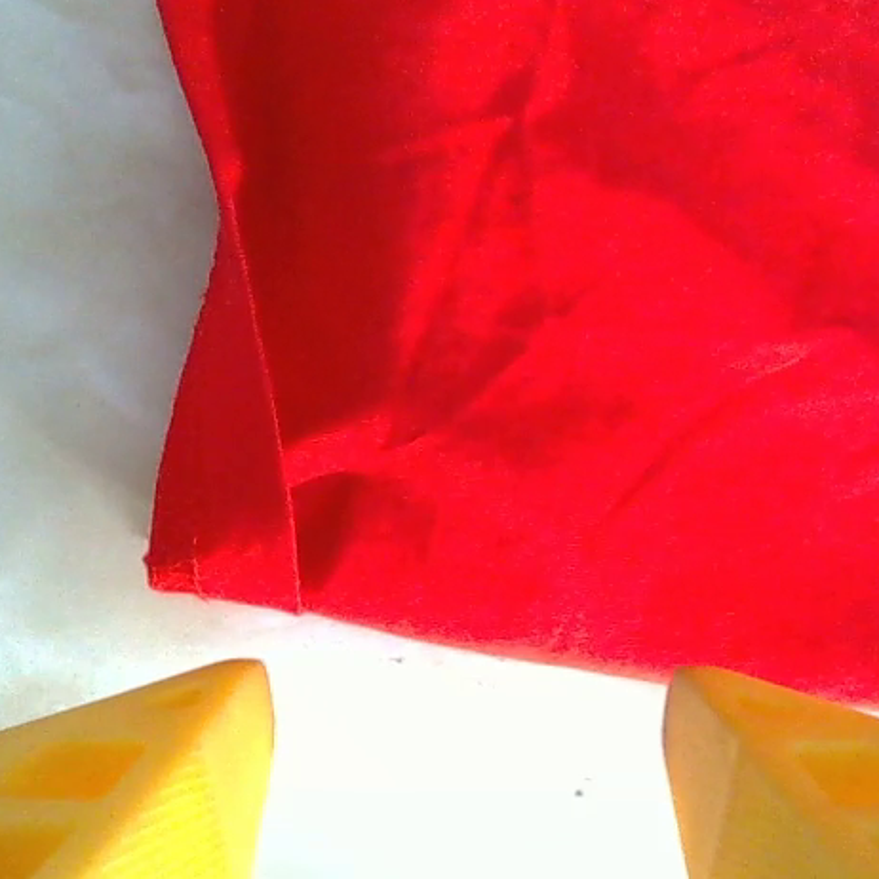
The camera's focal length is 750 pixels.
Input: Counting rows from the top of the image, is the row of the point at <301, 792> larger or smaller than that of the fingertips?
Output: Larger
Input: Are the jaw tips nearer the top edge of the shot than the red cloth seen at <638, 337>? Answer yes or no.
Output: No
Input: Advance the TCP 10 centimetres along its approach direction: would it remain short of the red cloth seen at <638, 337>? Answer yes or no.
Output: No
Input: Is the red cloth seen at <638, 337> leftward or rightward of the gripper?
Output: Right
